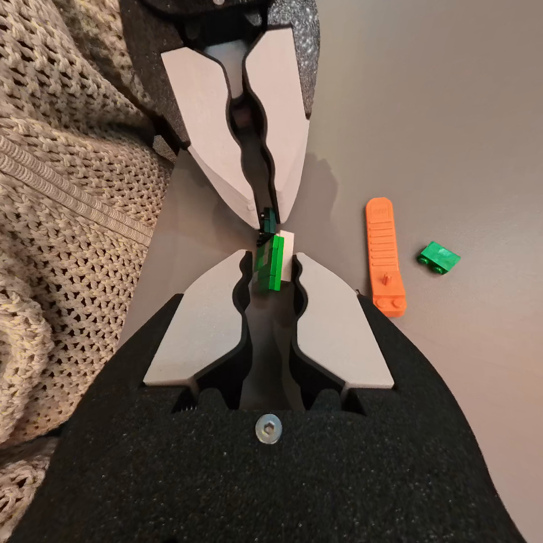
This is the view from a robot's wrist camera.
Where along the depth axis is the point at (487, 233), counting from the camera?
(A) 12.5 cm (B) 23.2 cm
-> (A)
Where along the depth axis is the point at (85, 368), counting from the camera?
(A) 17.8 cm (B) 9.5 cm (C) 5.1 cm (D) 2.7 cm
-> (A)
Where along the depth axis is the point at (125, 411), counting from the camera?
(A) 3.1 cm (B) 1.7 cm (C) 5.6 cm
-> (C)
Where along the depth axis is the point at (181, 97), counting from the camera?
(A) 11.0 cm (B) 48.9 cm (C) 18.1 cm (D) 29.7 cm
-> (A)
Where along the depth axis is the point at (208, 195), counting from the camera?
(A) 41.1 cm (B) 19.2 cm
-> (B)
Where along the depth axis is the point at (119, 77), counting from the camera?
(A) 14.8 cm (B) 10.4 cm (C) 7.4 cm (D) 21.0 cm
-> (D)
